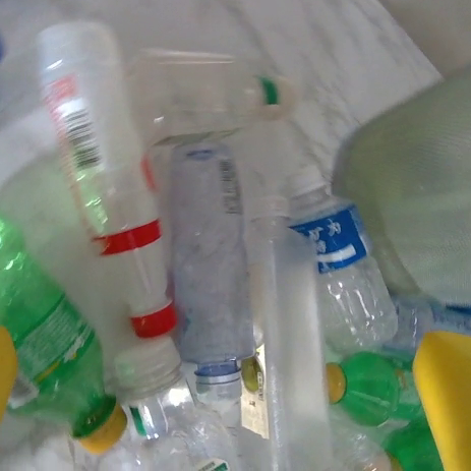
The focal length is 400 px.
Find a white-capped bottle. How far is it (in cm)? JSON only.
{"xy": [81, 66], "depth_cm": 23.7}
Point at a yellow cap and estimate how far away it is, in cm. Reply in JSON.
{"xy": [106, 435], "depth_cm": 23.3}
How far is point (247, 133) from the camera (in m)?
0.370
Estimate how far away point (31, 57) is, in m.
0.282
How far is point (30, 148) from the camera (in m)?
0.271
